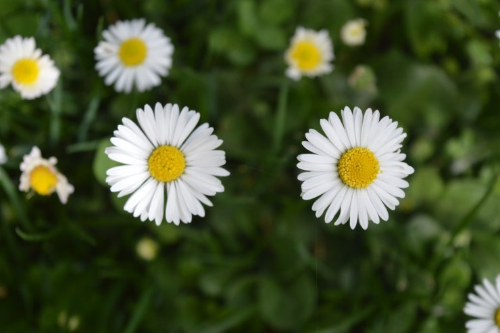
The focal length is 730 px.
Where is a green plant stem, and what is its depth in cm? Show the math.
Pixel: (280, 118)
Opposite edges: (275, 153), (286, 78)
Apparent size = √((286 - 275)² + (153 - 78)²) = 76 px
Physical size ≈ 1.8 cm
Distance from the camera = focal length × physical size / apparent size = 730 × 1.8 / 76 = 17.3 cm
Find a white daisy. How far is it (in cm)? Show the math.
Pixel: (165, 164)
Opposite edges: (138, 109), (191, 218)
Apparent size = √((191 - 138)² + (218 - 109)²) = 121 px
Physical size ≈ 2.3 cm
Distance from the camera = focal length × physical size / apparent size = 730 × 2.3 / 121 = 13.9 cm
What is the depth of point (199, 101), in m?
0.182
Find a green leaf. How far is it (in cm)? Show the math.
Pixel: (287, 301)
Opposite edges: (259, 306), (315, 296)
Apparent size = √((315 - 259)² + (306 - 296)²) = 57 px
Physical size ≈ 1.4 cm
Distance from the camera = focal length × physical size / apparent size = 730 × 1.4 / 57 = 17.9 cm
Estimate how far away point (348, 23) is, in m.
0.191
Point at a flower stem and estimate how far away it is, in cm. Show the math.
Pixel: (474, 208)
Opposite edges: (448, 244), (499, 172)
Apparent size = √((499 - 448)² + (244 - 172)²) = 88 px
Physical size ≈ 1.9 cm
Distance from the camera = focal length × physical size / apparent size = 730 × 1.9 / 88 = 15.8 cm
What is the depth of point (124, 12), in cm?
18.9
